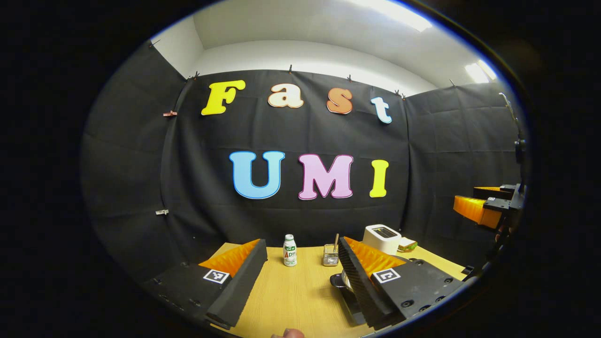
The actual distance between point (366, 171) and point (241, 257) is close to 40.3 inches.
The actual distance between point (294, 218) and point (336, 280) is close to 21.2 inches.
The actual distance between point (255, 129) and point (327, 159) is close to 19.9 inches.
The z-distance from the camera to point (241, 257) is 4.0 inches.
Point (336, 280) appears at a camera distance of 16.4 inches.
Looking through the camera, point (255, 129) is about 34.9 inches away.
